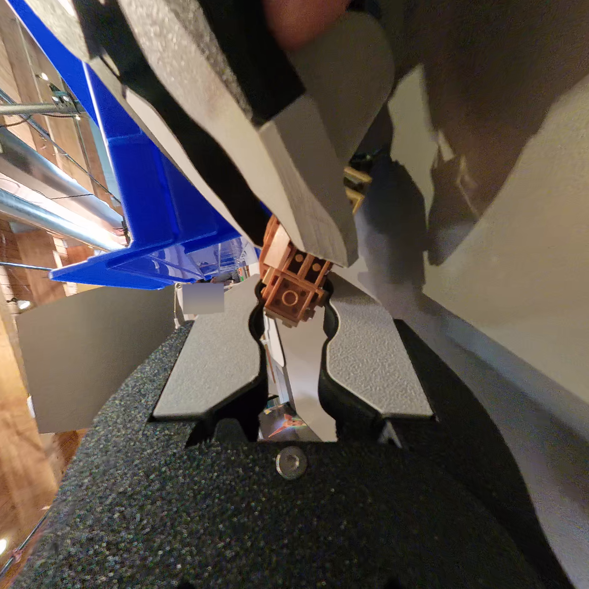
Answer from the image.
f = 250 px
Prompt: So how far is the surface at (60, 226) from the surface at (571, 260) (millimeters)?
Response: 4561 millimeters

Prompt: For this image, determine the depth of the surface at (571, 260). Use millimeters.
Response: 64 millimeters

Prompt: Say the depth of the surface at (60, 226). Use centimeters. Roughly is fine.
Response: 325 centimeters

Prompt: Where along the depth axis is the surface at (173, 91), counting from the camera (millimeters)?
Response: 66 millimeters

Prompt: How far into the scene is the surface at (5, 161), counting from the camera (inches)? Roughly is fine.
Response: 106 inches

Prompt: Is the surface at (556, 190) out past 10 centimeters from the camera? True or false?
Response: false

